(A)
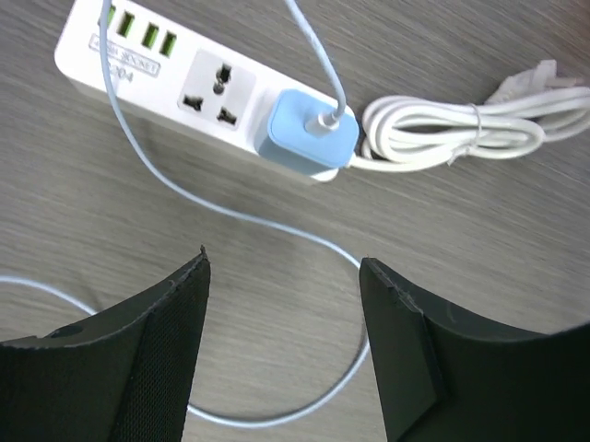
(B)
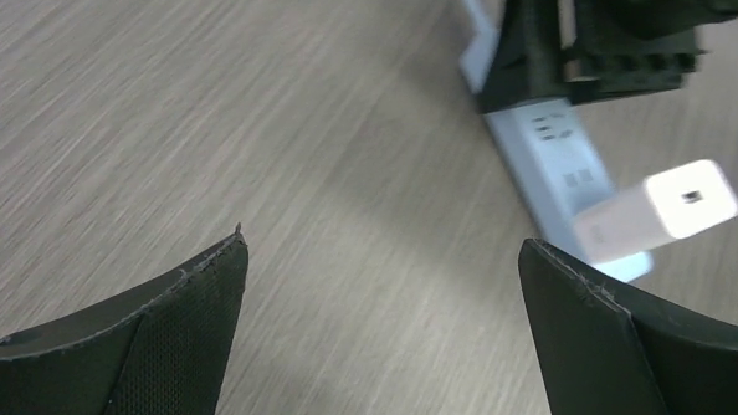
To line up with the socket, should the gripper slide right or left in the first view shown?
left
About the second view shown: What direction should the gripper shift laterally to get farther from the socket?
left
